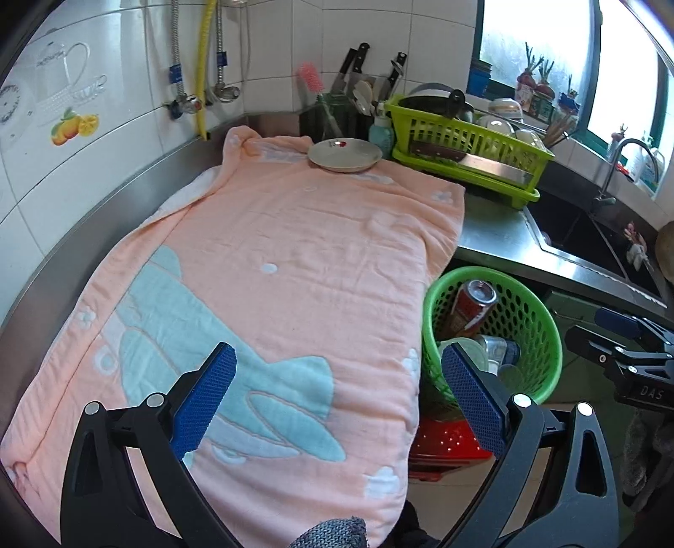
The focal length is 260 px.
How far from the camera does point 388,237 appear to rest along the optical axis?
0.41 meters

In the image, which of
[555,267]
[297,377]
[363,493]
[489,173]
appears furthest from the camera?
[489,173]

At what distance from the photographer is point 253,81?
1.824ft

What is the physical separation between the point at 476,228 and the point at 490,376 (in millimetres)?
462

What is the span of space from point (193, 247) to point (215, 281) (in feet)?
0.33

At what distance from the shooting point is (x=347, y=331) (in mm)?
295

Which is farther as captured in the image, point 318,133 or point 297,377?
point 318,133

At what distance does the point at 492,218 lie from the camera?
0.50 metres

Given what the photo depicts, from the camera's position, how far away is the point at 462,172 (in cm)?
51.2

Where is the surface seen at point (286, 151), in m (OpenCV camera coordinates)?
(-0.140, -0.326, 0.637)

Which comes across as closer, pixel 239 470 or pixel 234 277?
pixel 239 470

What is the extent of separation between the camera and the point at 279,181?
533 mm

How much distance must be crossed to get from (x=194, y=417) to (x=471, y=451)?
58.3cm

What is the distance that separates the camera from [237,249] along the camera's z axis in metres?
0.38

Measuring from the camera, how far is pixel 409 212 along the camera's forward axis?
460 millimetres

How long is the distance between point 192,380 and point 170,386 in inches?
8.78

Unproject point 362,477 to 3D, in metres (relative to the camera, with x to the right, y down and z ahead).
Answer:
(0.022, 0.188, 0.183)

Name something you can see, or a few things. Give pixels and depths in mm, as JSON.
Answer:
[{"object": "peach towel", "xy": [270, 269], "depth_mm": 357}]
